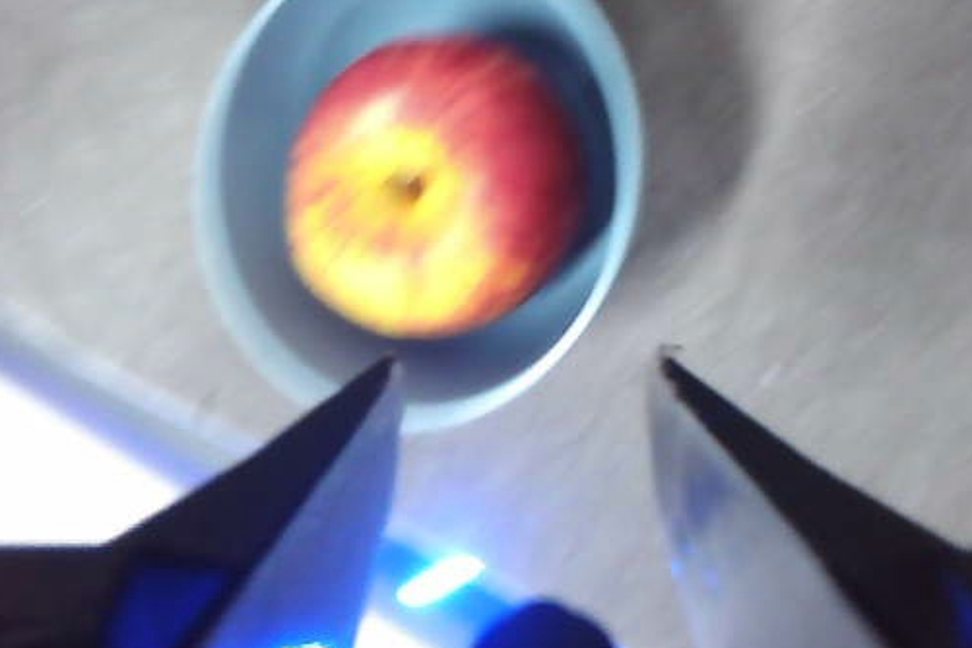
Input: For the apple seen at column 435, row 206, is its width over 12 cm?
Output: No.
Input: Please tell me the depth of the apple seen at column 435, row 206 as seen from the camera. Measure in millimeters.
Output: Depth: 199 mm.
